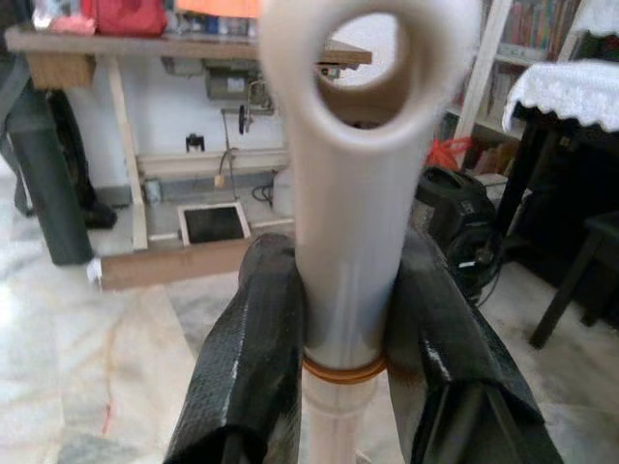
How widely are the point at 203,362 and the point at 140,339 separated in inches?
46.71

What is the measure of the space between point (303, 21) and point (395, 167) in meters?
0.03

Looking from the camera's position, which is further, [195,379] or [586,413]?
[586,413]

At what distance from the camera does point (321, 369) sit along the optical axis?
0.302ft

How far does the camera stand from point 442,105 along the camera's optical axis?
0.06 m

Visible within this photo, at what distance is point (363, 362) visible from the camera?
0.09m

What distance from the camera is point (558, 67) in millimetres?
1116

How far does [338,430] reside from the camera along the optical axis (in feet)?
0.38

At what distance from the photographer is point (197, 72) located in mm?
1223

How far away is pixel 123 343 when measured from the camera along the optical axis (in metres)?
1.10

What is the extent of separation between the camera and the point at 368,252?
69 mm

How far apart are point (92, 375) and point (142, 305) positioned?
0.842ft

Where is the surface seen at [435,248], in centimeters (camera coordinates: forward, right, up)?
(8.6, 2.7, -0.4)

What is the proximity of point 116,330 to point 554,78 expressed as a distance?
142.9 cm

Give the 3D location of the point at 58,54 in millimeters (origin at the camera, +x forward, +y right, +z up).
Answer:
(1002, -647, 447)

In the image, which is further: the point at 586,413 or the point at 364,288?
the point at 586,413

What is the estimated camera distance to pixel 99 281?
4.041ft

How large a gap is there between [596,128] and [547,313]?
1.740ft

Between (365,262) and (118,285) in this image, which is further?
(118,285)

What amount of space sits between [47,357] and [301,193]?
124.9 cm

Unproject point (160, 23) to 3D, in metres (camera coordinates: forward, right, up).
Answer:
(1.136, -0.441, 0.597)
